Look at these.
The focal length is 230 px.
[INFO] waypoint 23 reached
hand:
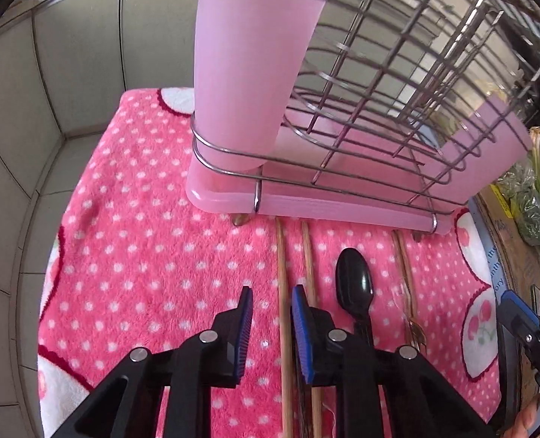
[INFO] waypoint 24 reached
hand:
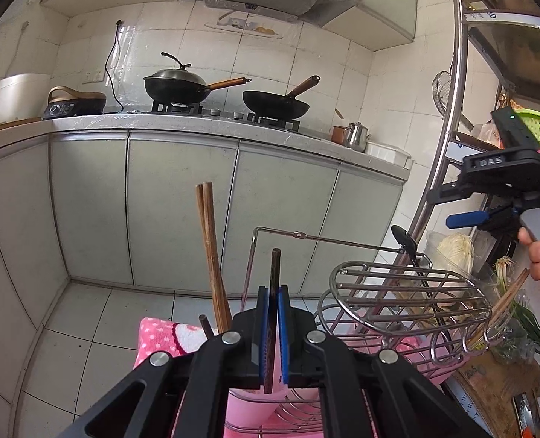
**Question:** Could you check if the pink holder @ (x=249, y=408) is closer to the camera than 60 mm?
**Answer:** no

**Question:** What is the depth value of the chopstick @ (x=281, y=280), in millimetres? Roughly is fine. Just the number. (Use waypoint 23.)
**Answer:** 160

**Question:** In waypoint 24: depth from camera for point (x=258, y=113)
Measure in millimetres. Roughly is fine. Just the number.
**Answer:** 978

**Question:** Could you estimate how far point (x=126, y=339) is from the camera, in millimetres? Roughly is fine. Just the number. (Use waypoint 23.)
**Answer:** 115

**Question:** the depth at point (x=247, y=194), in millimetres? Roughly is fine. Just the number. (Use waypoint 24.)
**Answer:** 842

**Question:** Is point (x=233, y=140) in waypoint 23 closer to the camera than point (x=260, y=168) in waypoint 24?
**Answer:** yes

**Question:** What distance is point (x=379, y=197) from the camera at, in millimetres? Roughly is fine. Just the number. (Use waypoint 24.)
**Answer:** 967

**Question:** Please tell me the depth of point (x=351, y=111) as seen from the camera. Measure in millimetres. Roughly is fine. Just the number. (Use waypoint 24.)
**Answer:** 1333

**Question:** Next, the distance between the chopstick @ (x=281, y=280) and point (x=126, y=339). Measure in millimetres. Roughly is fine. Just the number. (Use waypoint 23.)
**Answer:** 116

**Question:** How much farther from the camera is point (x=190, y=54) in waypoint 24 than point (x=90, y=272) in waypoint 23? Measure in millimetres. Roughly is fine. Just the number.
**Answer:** 876

